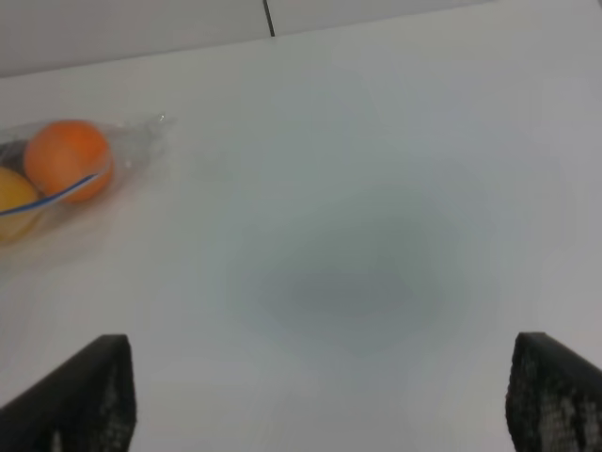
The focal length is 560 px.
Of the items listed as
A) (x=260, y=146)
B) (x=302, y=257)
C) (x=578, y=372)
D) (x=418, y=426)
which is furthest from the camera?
(x=260, y=146)

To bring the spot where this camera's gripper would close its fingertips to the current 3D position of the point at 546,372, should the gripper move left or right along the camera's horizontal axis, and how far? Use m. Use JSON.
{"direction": "right", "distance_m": 0.039}

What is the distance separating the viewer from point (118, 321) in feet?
1.522

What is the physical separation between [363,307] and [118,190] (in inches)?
11.12

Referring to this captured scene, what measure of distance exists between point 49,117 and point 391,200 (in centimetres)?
42.5

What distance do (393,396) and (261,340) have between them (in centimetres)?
10.6

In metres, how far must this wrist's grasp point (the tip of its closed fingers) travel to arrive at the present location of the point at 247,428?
0.286

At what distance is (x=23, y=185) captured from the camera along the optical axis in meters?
0.523

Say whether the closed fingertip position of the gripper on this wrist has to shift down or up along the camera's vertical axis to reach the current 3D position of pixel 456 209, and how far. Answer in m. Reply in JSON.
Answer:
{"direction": "up", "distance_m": 0.047}

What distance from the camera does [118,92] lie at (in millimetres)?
672

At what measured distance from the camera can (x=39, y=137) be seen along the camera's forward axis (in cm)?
53.6

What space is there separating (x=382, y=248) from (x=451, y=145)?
0.422 feet

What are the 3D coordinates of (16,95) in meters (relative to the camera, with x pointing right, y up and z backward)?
(-0.350, 0.166, -0.709)

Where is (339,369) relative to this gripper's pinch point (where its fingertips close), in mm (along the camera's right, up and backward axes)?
(23, -67, -278)

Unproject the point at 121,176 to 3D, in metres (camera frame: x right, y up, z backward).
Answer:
(-0.179, 0.054, -0.575)

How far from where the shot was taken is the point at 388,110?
0.562 m

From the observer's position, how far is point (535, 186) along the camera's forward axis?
0.466 m

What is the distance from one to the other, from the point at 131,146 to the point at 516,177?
384mm

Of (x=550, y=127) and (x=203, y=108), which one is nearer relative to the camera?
(x=550, y=127)

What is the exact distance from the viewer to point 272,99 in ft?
1.995

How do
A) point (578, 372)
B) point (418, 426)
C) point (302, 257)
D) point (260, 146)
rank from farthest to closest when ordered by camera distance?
point (260, 146) → point (302, 257) → point (418, 426) → point (578, 372)

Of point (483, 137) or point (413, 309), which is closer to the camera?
point (413, 309)

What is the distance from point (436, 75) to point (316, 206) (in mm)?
201

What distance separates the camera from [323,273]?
45.2cm

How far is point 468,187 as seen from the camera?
0.479 m

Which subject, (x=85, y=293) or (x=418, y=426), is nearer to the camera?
(x=418, y=426)

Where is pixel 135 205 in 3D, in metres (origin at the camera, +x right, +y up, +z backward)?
(-0.157, 0.023, -0.546)
